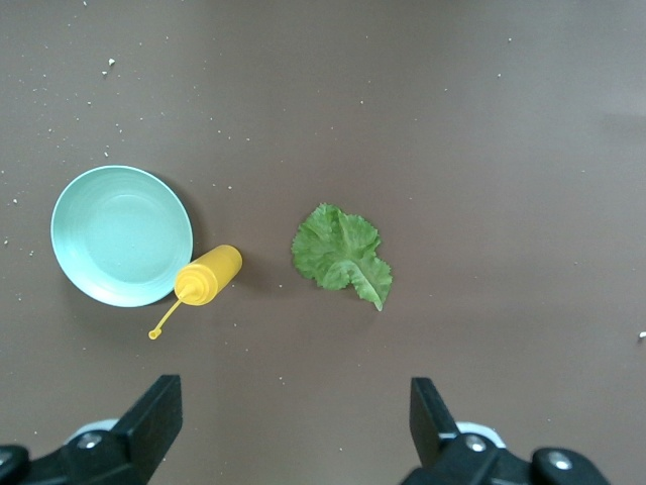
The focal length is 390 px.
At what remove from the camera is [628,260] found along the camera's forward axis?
0.56m

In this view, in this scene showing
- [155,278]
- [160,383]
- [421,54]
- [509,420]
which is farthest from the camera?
[509,420]

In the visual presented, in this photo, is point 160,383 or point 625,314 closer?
point 160,383

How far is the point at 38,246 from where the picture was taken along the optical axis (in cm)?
56.7

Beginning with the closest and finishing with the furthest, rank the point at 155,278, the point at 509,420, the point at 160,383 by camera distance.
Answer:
the point at 160,383 → the point at 155,278 → the point at 509,420

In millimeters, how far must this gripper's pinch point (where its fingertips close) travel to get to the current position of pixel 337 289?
408

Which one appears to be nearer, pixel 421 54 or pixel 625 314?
pixel 421 54

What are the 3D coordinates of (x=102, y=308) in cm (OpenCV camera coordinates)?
(-33.5, 9.6, 58.1)

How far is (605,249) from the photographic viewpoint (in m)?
0.55

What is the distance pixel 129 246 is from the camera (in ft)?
1.84

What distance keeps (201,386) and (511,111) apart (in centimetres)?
60.1

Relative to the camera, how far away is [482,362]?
23.01 inches

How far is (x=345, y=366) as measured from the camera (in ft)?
1.94

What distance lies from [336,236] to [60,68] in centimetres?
44.0

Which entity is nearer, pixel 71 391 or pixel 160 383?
pixel 160 383

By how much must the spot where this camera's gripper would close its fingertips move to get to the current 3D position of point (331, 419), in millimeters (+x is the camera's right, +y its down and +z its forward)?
(20, 213, 441)

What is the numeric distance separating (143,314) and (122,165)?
22.0 cm

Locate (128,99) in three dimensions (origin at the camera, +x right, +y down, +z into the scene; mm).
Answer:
(-270, -198, 530)

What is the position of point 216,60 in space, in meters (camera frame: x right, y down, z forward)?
(-0.146, -0.247, 0.520)

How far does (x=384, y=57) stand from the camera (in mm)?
517

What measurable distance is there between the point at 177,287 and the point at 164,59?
318 millimetres

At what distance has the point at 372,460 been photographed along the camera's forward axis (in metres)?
0.61

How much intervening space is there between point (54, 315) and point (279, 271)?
1.149ft

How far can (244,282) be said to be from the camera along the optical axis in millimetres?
571

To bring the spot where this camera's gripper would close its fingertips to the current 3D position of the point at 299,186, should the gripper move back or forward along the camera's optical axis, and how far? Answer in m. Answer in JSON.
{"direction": "forward", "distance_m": 0.383}

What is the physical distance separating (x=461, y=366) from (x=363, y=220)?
0.880 feet

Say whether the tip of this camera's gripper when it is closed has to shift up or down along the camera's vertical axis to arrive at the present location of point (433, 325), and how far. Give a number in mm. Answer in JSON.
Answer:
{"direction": "down", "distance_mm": 60}
